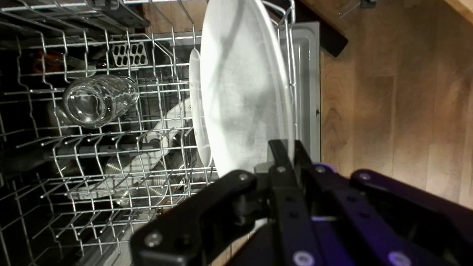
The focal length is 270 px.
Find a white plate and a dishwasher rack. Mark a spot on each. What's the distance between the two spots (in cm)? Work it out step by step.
White plate: at (193, 87), depth ~ 52.6 cm
Dishwasher rack: at (64, 218), depth ~ 59.0 cm
Difference across the image ~ 39.9 cm
Depth difference = 59.0 - 52.6 = 6.4 cm
Distance = sqrt(difference across the image**2 + depth difference**2) = sqrt(39.9**2 + 6.4**2) = 40.4 cm
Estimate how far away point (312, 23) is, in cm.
87.5
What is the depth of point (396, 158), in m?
1.18
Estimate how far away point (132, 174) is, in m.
0.60
